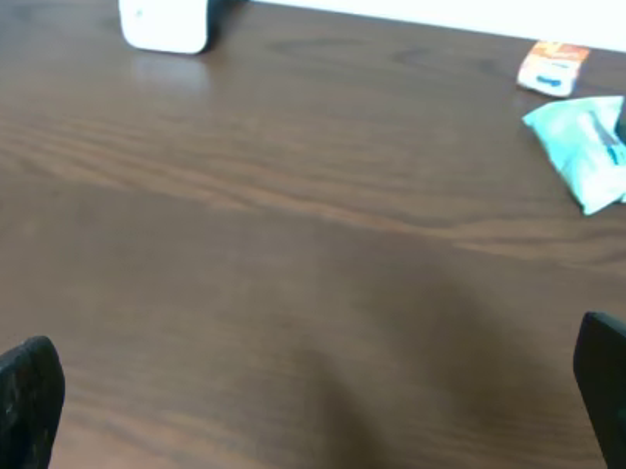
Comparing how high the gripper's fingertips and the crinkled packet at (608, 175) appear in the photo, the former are lower.
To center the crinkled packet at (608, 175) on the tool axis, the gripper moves 0.229 m right and 0.078 m down.
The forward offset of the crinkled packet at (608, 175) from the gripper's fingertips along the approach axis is 0.280 m.
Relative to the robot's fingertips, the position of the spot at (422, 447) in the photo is lower.
